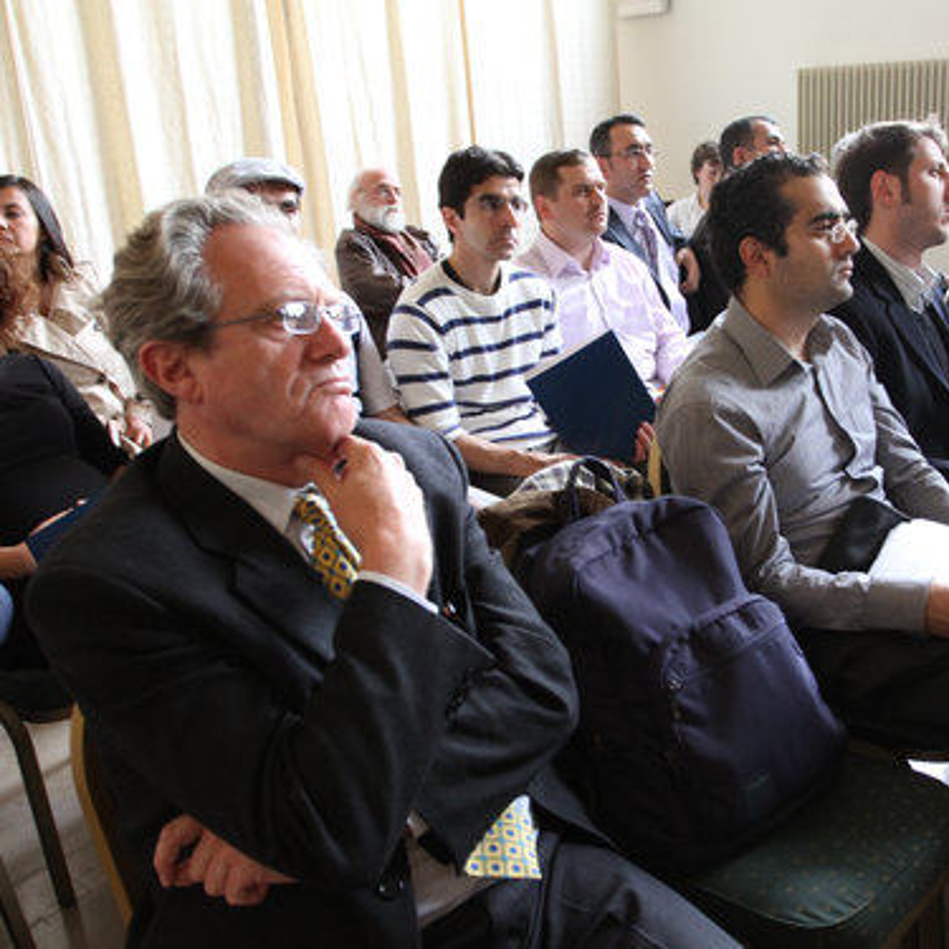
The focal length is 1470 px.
i need the depth for the eyeglasses near (304, 317)
=> 1.50 meters
need width of the patterned necktie near (517, 818)
=> 0.09 meters
Quick one: is the blue backpack near (679, 682) under 0.6 meters wide?
=> Yes
